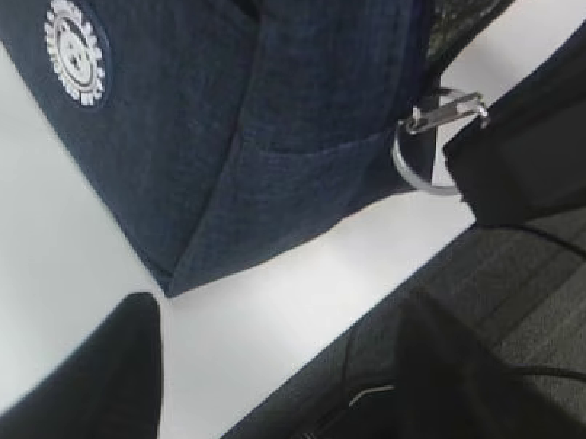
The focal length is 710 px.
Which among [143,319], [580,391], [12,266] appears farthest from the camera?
[580,391]

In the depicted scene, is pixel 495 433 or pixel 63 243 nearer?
pixel 495 433

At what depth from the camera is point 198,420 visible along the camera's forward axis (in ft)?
0.986

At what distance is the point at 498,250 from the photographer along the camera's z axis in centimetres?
122.2

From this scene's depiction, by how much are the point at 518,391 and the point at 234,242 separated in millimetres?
143

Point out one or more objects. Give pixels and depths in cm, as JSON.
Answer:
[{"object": "round white logo", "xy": [74, 48], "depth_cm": 22.8}]

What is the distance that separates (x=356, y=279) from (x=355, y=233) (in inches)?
0.87

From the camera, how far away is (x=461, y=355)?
97mm

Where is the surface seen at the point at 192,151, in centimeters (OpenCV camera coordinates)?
(-2.9, -2.0, 20.7)

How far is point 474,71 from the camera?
386mm

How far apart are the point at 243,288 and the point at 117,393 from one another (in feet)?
0.755

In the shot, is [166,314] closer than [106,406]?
No

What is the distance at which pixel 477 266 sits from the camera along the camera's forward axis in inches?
47.43

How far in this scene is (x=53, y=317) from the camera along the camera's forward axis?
0.969 ft

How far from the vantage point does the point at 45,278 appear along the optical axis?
0.980ft

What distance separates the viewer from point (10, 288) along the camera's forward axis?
0.964ft

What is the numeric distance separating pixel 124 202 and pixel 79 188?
56 mm

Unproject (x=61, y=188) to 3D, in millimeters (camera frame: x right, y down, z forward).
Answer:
(-101, -14, 311)
